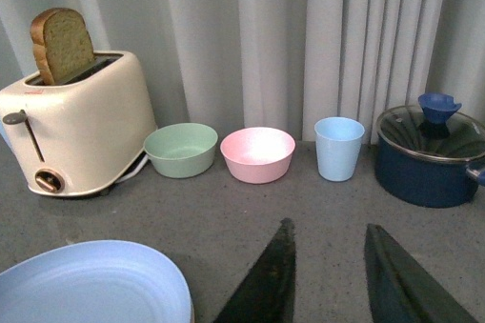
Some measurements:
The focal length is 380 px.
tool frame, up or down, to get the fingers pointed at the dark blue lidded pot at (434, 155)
down
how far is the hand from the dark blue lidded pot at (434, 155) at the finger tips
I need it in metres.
roughly 0.440 metres
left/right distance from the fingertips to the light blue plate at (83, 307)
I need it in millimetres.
218 millimetres left
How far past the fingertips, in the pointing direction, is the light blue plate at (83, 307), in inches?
roughly 6.7 inches
